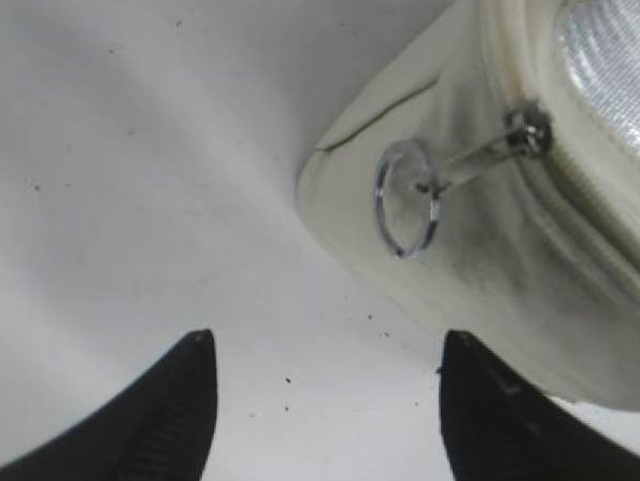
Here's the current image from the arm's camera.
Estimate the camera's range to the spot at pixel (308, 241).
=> 22.8 centimeters, roughly.
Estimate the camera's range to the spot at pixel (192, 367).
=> 10.0 centimeters, roughly.
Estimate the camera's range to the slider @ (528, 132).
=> 10.5 centimeters, roughly.
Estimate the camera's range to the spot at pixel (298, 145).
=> 23.2 centimeters, roughly.
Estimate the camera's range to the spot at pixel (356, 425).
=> 22.6 centimeters, roughly.
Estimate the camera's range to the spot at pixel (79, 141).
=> 20.2 centimeters, roughly.
